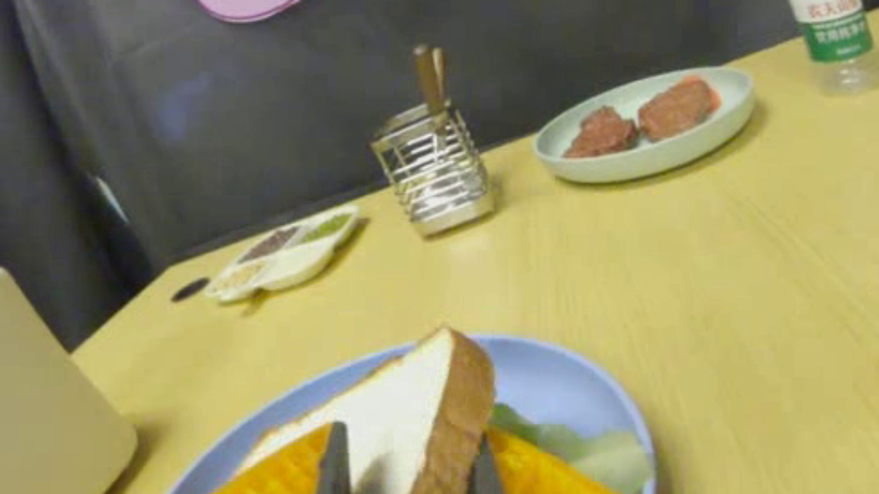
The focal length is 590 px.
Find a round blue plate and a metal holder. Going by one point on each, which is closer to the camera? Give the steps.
Round blue plate: at (557, 389), depth ≈ 22.0 cm
Metal holder: at (437, 174), depth ≈ 51.8 cm
Comparison: 22.0 < 51.8
Answer: round blue plate
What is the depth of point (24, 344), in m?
0.281
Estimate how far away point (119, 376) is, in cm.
47.3
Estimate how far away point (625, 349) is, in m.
0.259
